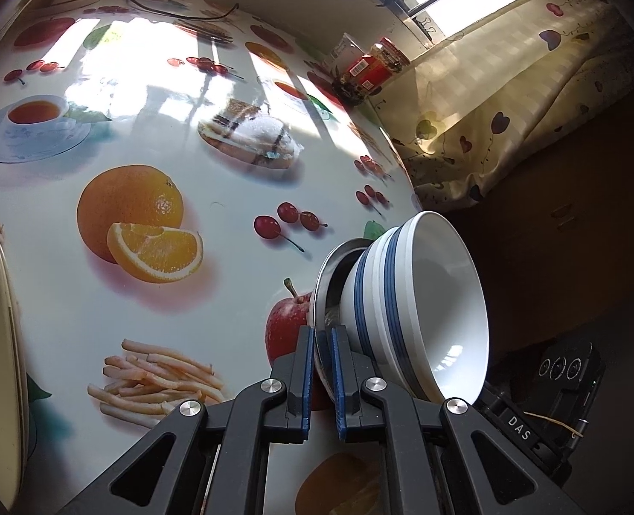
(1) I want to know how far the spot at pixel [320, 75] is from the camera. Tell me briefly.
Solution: In this image, the depth of the spot at pixel [320, 75] is roughly 37.9 centimetres.
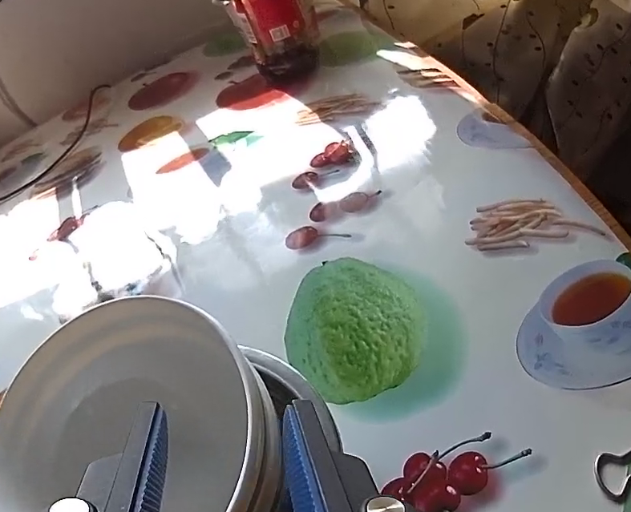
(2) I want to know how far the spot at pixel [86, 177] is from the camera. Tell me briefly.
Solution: In this image, the depth of the spot at pixel [86, 177] is roughly 44.9 centimetres.
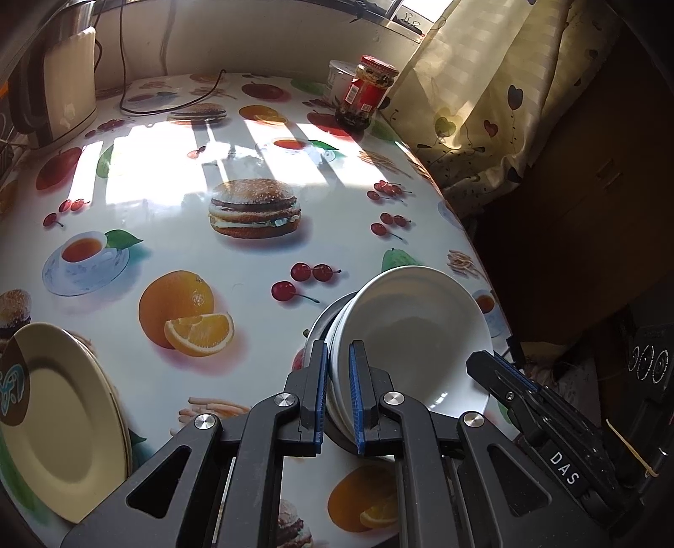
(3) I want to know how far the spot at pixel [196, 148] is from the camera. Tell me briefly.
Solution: In this image, the depth of the spot at pixel [196, 148] is roughly 25.0 centimetres.
